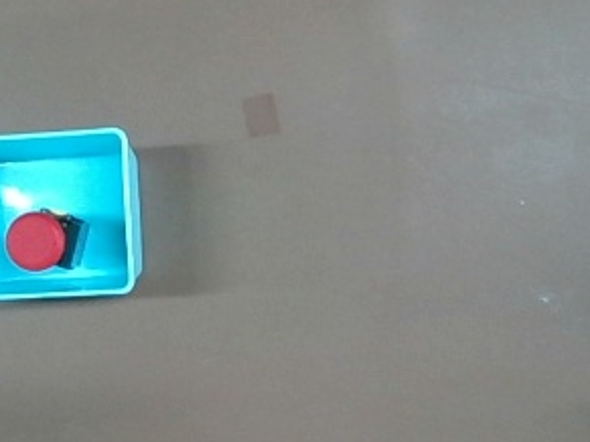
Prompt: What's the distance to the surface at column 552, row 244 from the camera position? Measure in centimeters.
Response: 57.6 cm

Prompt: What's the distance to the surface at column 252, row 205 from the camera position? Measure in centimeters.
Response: 57.3 cm

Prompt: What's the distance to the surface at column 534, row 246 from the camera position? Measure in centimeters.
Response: 57.6 cm

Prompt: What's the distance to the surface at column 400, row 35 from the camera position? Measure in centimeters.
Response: 57.7 cm

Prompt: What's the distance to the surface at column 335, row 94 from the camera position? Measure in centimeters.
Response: 57.6 cm

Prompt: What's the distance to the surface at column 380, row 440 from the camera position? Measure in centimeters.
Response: 57.1 cm

